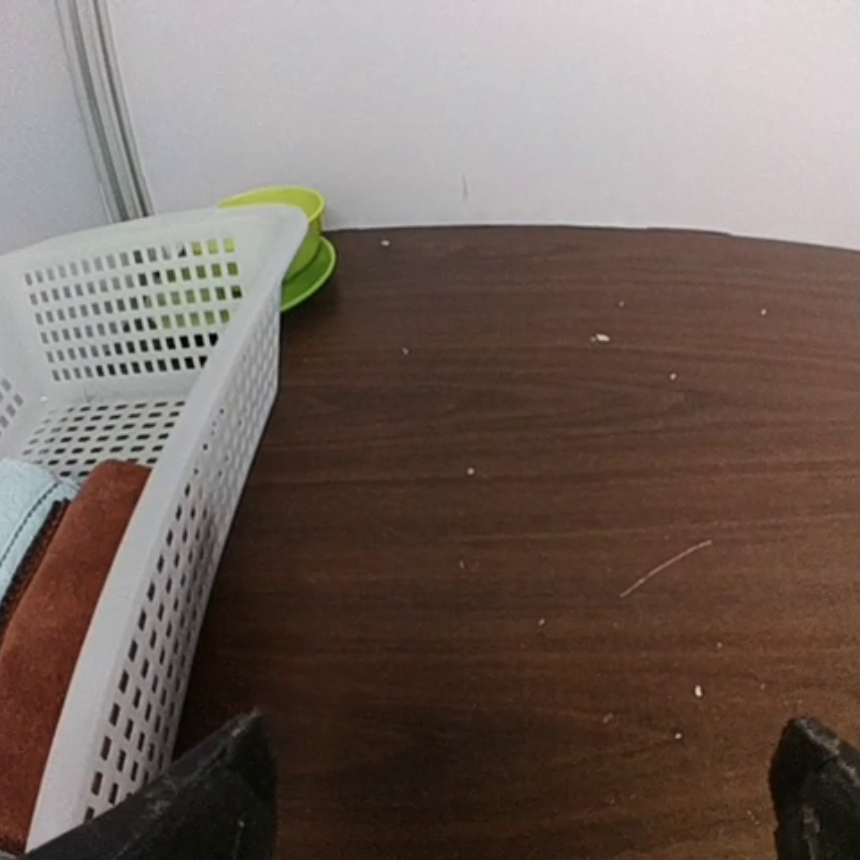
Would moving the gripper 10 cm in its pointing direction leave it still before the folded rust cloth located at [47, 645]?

no

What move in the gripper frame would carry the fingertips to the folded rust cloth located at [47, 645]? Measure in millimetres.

left 163 mm, down 39 mm and forward 49 mm

